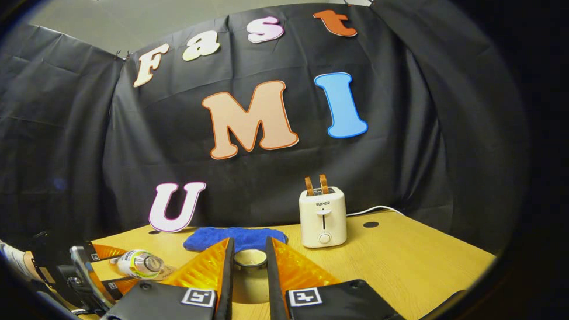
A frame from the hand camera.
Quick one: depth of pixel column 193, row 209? Approx. 73.0cm.
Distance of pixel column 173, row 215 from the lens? Approx. 74.8cm.
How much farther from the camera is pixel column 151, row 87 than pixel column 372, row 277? Approx. 56.4cm.
